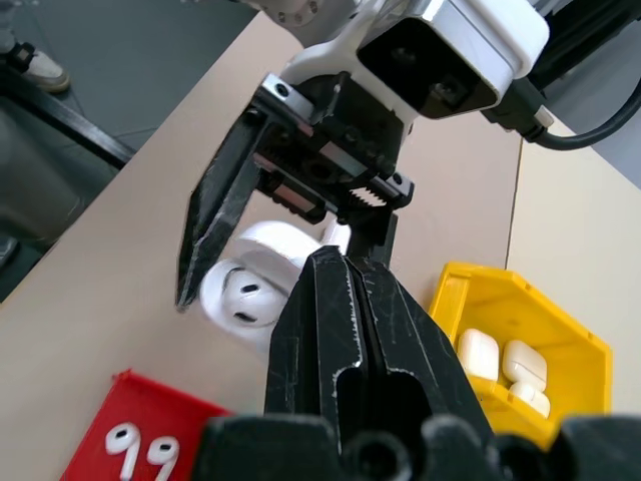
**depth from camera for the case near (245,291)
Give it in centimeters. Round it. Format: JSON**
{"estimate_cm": 12}

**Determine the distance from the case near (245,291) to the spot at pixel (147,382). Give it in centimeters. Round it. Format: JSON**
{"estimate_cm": 17}

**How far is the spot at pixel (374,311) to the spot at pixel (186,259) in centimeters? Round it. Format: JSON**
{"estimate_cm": 7}

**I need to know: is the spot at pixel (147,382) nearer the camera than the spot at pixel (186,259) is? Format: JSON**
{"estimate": false}

